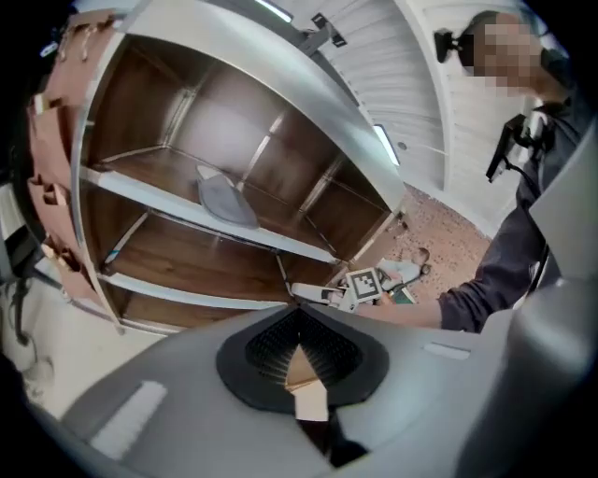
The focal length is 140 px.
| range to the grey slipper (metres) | 0.28 |
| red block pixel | no red block in this image |
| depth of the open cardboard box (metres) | no open cardboard box in view |
